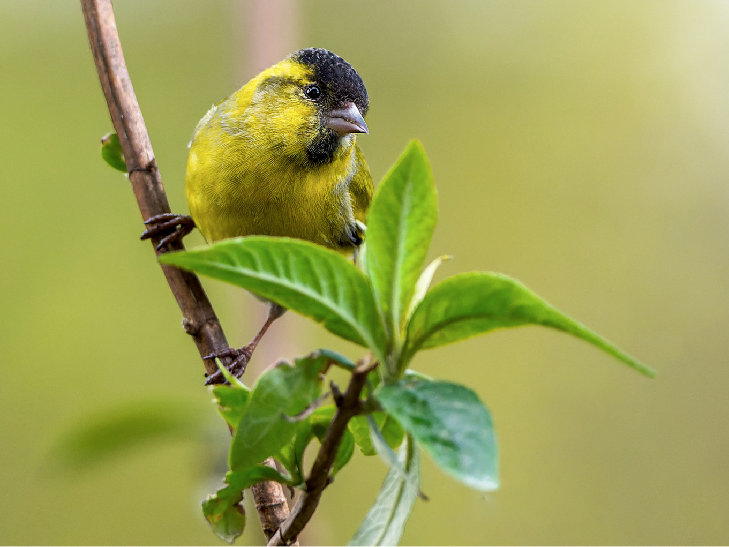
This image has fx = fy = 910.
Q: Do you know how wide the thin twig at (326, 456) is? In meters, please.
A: 0.003 m
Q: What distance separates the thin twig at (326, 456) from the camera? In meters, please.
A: 0.178 m
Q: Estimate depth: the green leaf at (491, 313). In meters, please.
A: 0.174 m
